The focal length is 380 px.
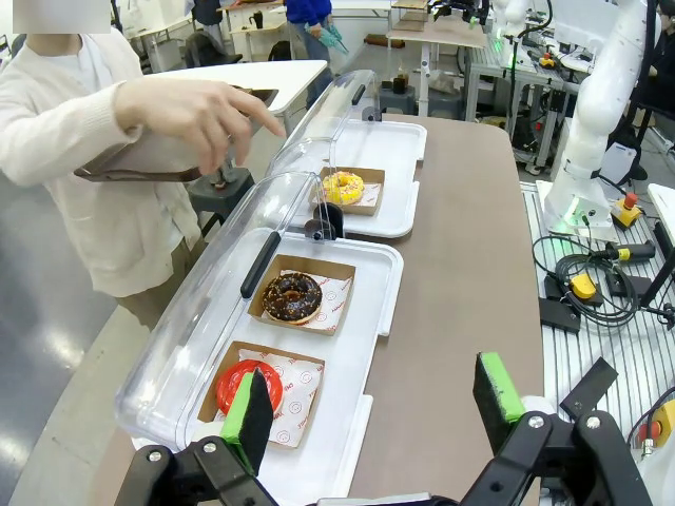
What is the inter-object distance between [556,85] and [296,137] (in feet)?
6.563

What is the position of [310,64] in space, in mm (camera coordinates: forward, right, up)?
(1530, -113, 848)

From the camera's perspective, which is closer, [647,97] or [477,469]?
[477,469]

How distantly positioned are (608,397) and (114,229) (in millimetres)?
982

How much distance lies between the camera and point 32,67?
1.209ft

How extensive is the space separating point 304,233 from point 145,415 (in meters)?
0.428

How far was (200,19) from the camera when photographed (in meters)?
3.122

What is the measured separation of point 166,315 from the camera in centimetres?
41.9

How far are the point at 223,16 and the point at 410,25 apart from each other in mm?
2448

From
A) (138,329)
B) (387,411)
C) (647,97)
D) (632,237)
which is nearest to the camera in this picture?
(387,411)

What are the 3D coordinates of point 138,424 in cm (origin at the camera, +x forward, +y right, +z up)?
(33.1, -20.4, -17.2)

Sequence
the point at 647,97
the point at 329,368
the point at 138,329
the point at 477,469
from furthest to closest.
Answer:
the point at 647,97 → the point at 138,329 → the point at 329,368 → the point at 477,469

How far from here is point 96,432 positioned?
4.088 ft

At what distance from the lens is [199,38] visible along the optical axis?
3028 mm

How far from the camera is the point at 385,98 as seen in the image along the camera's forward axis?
2478mm

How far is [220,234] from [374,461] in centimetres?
35.5

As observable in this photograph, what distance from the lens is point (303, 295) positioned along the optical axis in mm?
589

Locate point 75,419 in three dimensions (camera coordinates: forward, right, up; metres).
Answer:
(1.283, -1.138, -0.703)

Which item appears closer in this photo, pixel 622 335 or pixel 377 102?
pixel 622 335

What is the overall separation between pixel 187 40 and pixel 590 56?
328.2 centimetres

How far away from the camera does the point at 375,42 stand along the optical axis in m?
3.980

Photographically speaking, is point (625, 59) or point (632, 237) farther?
point (632, 237)

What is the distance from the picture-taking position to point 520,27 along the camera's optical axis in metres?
1.913
